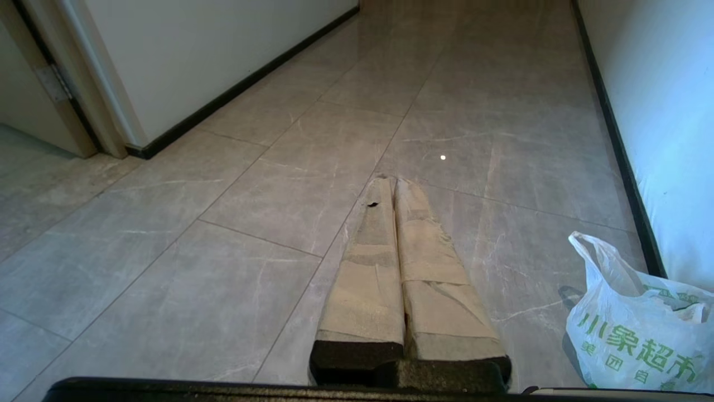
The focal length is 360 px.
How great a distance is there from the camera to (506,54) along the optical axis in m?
2.203

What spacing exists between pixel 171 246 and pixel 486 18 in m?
2.821

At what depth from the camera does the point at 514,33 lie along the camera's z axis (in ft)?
8.230

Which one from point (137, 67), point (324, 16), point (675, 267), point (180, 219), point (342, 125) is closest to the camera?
point (675, 267)

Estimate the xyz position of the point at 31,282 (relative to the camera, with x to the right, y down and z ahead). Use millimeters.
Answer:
(-827, 186, 912)

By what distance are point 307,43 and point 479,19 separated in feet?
4.662

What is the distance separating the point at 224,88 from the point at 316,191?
800mm

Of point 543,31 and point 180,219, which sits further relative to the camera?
point 543,31

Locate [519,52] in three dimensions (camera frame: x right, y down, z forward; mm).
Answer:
(1001, -972, 2241)

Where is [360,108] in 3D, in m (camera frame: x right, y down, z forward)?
(0.009, -0.453, 1.639)

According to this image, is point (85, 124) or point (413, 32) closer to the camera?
point (85, 124)

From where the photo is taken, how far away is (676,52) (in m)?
1.126

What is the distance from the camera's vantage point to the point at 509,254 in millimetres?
1005

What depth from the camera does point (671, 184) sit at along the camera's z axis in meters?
0.979

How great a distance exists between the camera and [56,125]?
48.91 inches

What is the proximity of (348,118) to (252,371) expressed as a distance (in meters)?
1.103

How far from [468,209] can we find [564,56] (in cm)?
166.4

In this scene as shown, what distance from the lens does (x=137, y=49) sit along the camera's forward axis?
3.860 ft

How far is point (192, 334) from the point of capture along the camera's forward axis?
81.6cm

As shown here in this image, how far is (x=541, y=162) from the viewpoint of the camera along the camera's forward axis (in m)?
1.341

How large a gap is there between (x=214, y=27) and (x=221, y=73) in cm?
18.9

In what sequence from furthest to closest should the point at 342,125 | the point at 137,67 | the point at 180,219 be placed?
the point at 342,125 → the point at 137,67 → the point at 180,219
